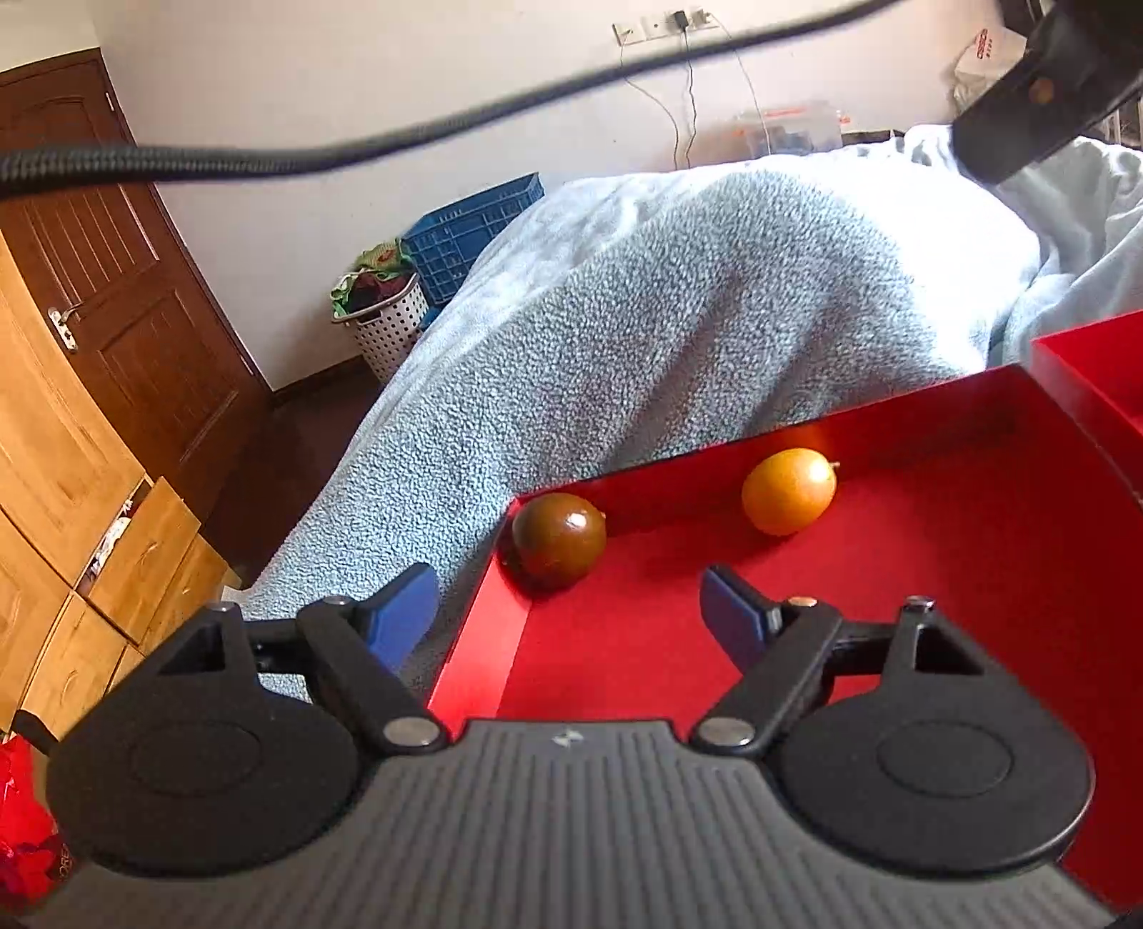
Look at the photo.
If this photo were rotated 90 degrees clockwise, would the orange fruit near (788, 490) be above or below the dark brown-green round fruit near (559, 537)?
below

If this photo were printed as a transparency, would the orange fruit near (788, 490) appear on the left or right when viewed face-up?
right

